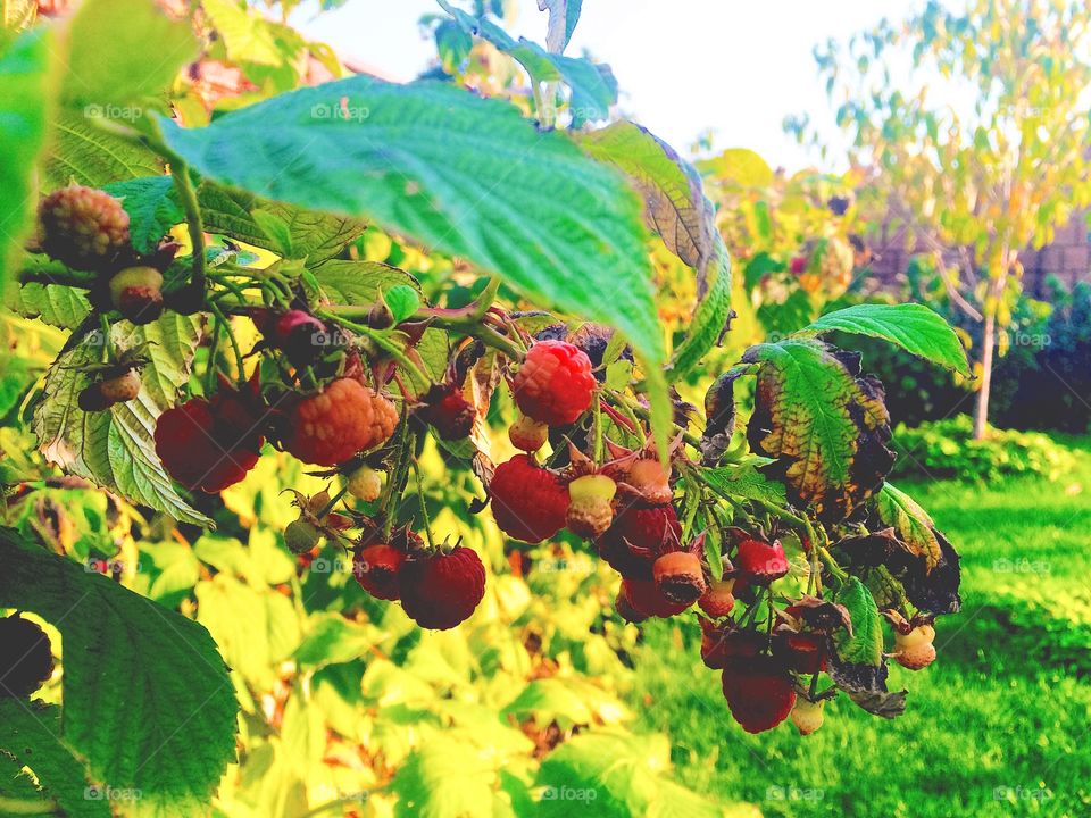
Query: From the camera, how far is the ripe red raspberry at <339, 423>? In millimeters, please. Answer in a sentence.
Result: Measured from the camera, the ripe red raspberry at <339, 423> is 225 millimeters away.
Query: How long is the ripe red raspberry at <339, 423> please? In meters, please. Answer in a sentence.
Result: Along its longest axis, the ripe red raspberry at <339, 423> measures 0.019 meters.
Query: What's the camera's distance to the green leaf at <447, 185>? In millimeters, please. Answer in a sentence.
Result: The green leaf at <447, 185> is at a depth of 210 millimeters.
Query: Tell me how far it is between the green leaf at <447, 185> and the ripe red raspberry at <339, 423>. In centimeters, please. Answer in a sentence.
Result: The vector from the green leaf at <447, 185> to the ripe red raspberry at <339, 423> has a length of 4.5 centimeters.
